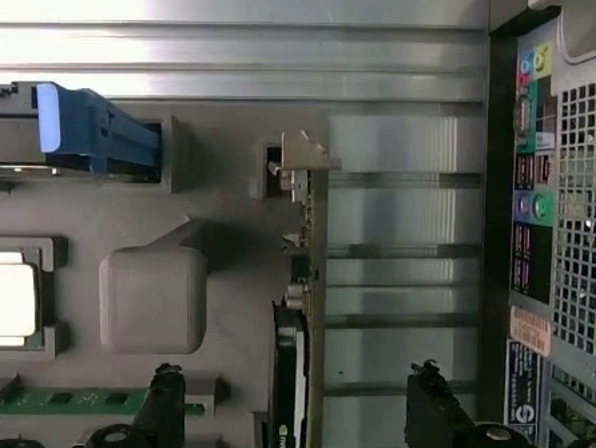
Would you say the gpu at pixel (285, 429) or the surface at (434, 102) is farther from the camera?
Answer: The surface at (434, 102).
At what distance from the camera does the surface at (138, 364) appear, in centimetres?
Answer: Approximately 28.6 cm.
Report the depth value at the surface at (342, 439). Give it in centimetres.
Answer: Approximately 30.6 cm.
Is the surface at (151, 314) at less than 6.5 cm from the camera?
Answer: No.
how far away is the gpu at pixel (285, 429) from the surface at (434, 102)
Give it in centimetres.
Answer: Approximately 18.8 cm.
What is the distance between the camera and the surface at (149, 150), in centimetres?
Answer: Approximately 22.6 cm.
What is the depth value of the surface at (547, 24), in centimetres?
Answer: Approximately 25.0 cm.
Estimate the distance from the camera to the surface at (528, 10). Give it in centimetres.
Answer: Approximately 24.1 cm.
